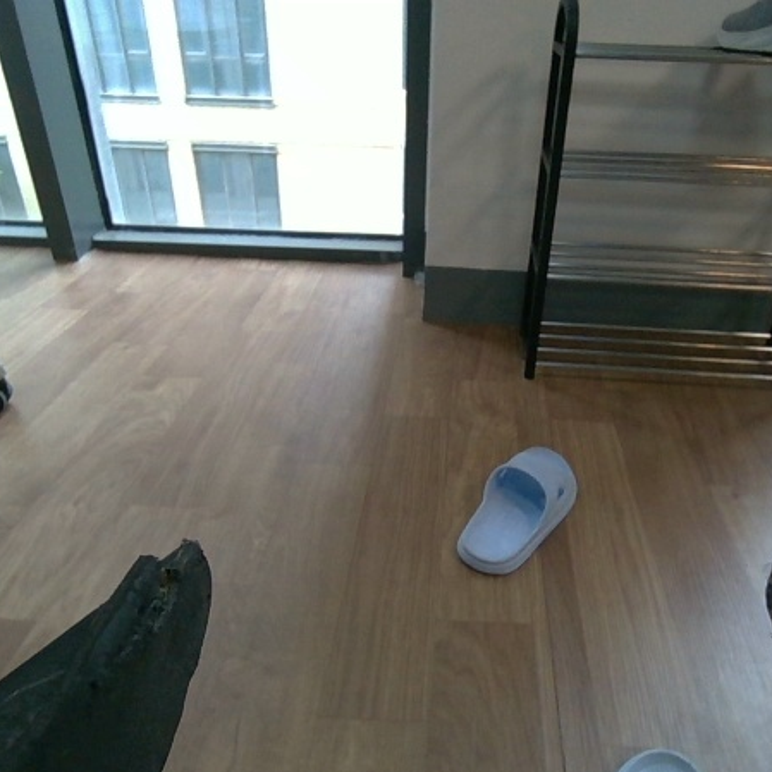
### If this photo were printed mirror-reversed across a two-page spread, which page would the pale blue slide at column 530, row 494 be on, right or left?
Left

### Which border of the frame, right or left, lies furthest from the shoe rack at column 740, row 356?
Left

